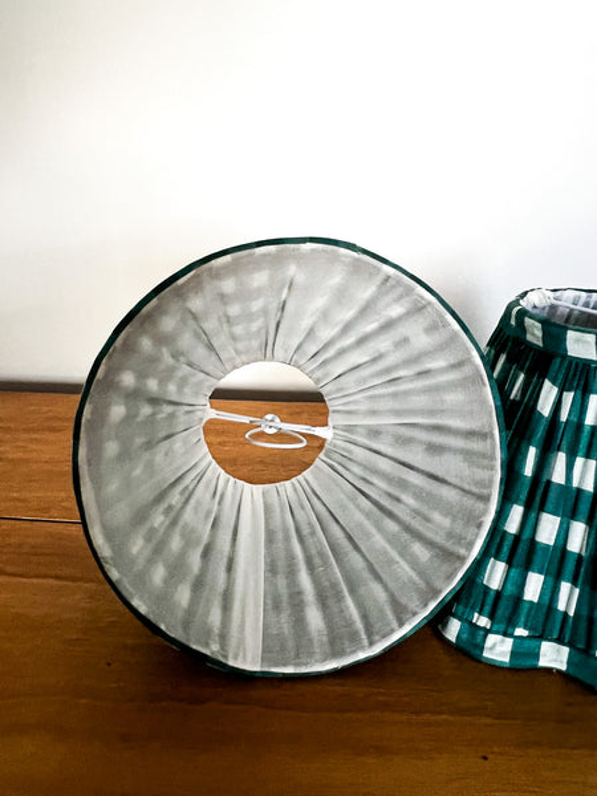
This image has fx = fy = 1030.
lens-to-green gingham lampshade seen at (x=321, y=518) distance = 66.9 centimeters
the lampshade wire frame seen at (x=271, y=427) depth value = 68.3 centimeters
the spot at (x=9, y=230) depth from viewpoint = 88.5 centimeters
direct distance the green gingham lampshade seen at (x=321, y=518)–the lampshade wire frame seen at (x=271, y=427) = 6.8 centimeters
